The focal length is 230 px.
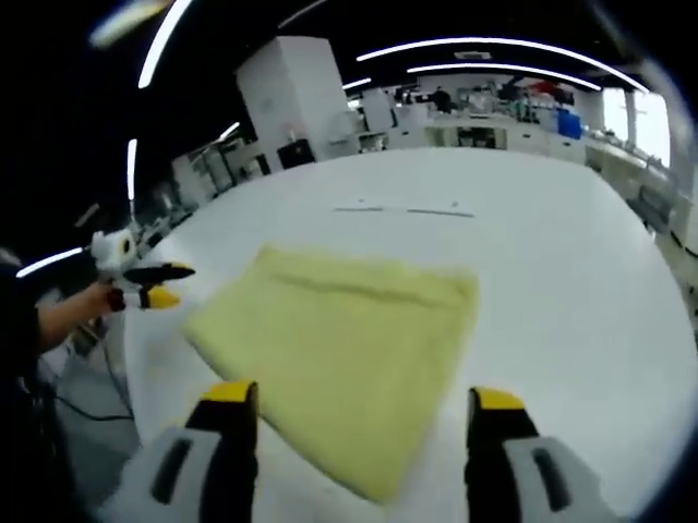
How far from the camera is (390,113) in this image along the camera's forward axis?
1866mm

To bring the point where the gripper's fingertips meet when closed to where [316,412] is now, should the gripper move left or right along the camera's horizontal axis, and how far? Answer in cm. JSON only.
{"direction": "left", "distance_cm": 4.6}

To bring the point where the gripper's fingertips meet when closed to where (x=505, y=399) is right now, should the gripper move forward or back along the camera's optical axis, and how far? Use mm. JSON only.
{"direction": "back", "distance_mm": 55}

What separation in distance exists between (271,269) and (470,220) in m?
0.323

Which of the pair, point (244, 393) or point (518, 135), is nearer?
point (244, 393)

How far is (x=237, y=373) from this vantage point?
21.1 cm

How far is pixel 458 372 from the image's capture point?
16.1 cm

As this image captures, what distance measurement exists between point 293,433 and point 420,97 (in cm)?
553.8

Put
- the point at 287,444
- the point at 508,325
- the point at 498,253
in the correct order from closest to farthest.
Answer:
the point at 287,444
the point at 508,325
the point at 498,253

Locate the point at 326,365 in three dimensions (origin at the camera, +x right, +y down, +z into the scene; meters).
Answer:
(-0.029, 0.077, 0.195)

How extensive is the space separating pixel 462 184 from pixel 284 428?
20.11 inches

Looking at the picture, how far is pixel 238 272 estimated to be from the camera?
387mm

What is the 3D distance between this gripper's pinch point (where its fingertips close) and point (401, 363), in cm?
5.5

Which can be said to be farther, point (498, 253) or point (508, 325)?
point (498, 253)

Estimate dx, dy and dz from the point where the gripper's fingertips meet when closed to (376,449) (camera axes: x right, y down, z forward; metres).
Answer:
(0.002, 0.065, 0.003)

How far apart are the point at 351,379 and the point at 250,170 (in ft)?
18.281

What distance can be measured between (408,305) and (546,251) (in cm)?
20.4

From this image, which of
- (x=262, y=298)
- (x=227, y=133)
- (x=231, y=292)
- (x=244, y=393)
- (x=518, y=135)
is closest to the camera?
(x=244, y=393)

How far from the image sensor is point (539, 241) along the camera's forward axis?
23.9cm

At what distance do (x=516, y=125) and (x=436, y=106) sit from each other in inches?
120.59

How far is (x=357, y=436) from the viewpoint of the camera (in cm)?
14.2

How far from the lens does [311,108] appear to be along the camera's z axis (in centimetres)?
218.9

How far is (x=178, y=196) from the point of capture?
12.265 ft

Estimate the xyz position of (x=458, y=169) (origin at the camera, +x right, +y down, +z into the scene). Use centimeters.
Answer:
(25.9, -28.8, 50.9)

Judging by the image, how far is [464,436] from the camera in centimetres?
12.1

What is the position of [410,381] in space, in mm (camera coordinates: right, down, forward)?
(40, 78, 162)
